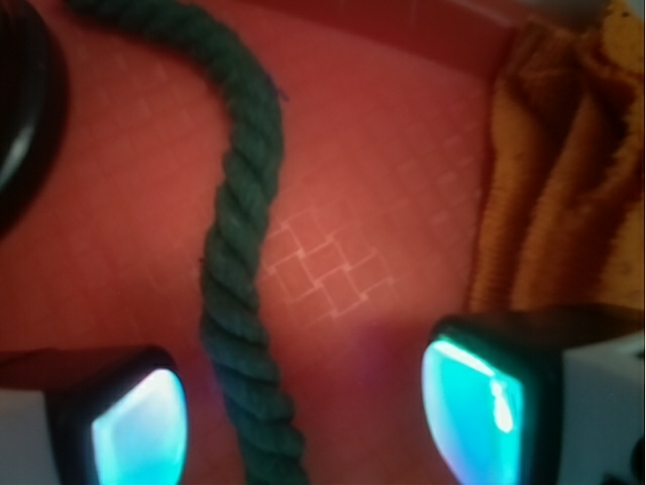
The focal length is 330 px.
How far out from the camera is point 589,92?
0.237 ft

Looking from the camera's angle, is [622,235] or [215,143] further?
[215,143]

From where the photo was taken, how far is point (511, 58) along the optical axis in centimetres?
8.6

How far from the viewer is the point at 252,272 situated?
71 millimetres

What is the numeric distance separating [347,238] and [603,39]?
78mm

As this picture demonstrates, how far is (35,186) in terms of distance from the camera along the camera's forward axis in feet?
0.25

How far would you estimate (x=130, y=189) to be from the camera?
0.08m

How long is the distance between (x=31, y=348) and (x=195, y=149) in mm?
60

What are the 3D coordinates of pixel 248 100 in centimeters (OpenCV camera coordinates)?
(-1.3, -3.3, 7.5)

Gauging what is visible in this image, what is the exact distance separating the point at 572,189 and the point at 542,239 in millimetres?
13

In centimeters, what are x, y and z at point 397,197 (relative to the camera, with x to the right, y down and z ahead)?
(2.3, -1.3, 8.5)

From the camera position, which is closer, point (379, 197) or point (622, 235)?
point (622, 235)

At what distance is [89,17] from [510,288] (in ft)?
0.43

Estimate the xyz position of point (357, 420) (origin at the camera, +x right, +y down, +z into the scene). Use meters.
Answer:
(0.012, 0.040, 0.075)

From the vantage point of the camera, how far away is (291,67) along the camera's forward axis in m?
0.09

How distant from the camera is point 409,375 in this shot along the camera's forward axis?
0.257ft

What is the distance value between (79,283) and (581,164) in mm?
118

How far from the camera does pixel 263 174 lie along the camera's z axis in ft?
0.24

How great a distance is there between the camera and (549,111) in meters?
0.08

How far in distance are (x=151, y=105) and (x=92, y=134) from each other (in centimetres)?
1.6
